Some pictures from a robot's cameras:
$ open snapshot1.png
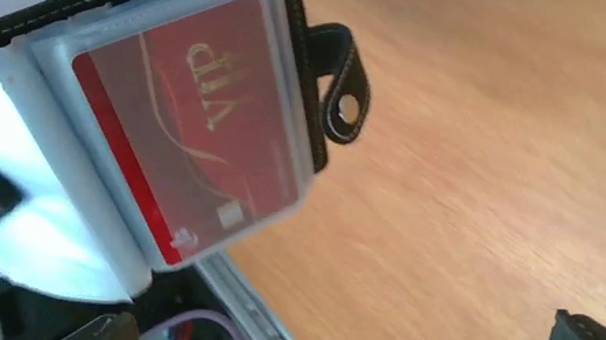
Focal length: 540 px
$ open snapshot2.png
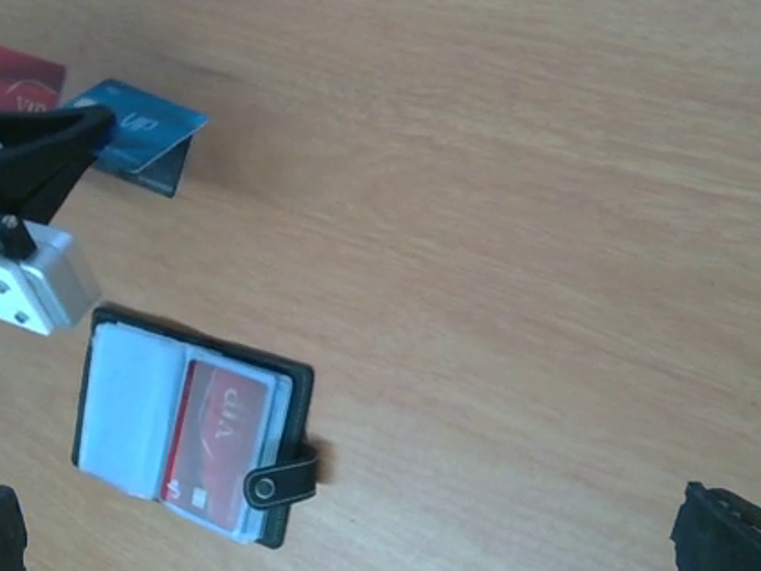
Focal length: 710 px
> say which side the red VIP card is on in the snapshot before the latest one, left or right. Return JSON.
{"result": "left"}
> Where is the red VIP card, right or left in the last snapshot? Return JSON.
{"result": "left"}
